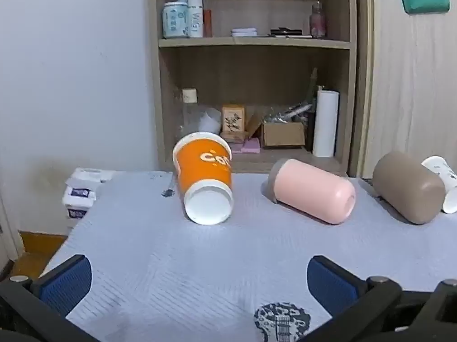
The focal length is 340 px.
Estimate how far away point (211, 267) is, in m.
0.342
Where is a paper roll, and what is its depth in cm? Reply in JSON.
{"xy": [328, 99], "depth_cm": 80.8}
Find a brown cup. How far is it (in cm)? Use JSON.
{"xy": [416, 191], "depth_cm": 37.2}
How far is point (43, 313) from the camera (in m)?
0.074
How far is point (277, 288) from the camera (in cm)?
30.9
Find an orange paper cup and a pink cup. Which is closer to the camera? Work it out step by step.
Orange paper cup: at (202, 156), depth ≈ 45.0 cm
Pink cup: at (323, 195), depth ≈ 39.9 cm
Comparison: 39.9 < 45.0
Closer: pink cup
